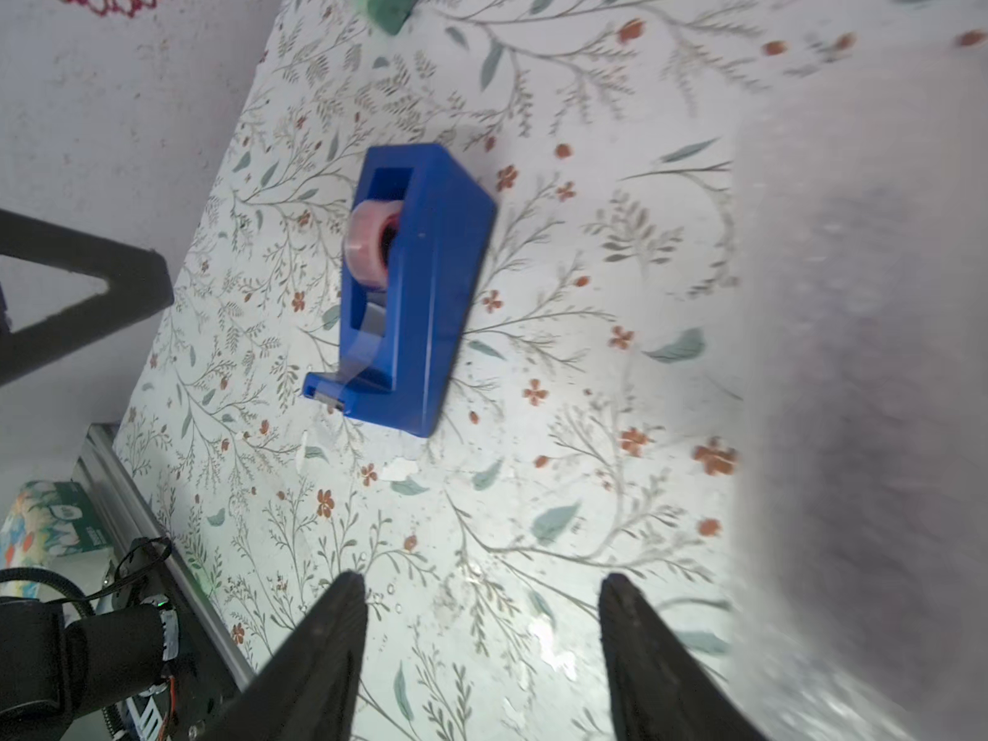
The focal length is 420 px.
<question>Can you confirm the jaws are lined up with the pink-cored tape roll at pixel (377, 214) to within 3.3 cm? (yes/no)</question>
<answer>no</answer>
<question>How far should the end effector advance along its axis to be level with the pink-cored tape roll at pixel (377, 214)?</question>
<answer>16.2 cm</answer>
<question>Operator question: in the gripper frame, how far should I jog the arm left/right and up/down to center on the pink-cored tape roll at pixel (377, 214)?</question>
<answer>left: 5.6 cm, up: 5.6 cm</answer>
